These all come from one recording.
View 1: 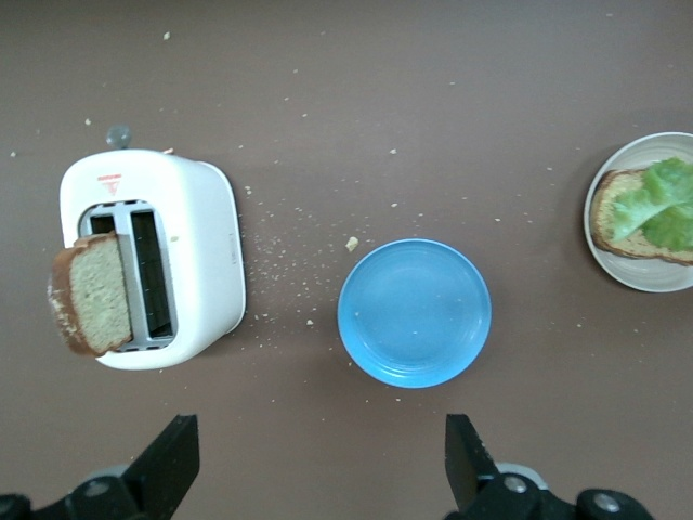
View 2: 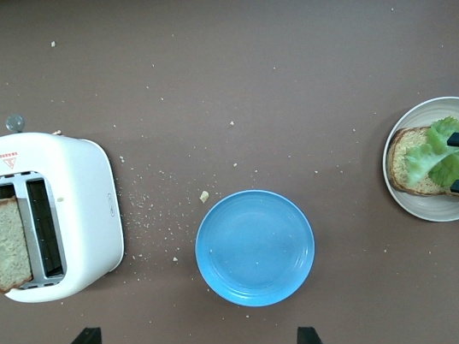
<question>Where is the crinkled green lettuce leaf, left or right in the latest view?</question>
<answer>right</answer>
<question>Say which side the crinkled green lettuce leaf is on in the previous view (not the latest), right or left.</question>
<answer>right</answer>
